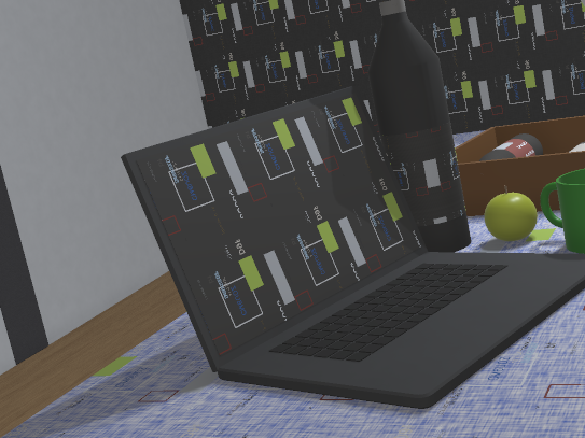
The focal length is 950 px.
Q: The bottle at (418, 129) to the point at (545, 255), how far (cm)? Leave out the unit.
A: 21.7
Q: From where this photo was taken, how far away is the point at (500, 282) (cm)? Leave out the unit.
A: 96.4
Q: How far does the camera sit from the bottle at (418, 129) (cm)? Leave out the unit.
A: 112.4
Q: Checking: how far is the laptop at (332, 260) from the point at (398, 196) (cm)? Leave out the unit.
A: 15.1
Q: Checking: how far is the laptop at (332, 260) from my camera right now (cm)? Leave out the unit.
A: 102.8
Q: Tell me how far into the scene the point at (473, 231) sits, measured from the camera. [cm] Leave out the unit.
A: 123.3
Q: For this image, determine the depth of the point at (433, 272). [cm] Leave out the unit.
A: 104.4
